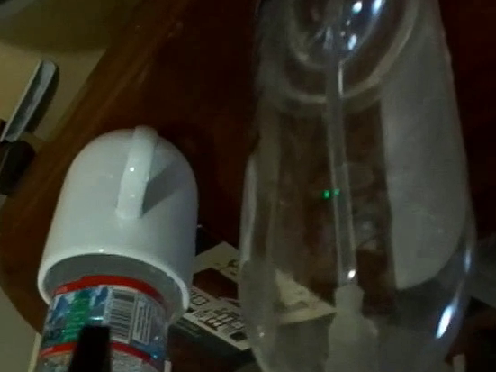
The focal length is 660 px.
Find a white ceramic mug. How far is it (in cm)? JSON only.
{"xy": [126, 205], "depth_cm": 32.5}
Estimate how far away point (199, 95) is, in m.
0.362
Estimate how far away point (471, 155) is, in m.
0.373
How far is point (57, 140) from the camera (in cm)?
43.0
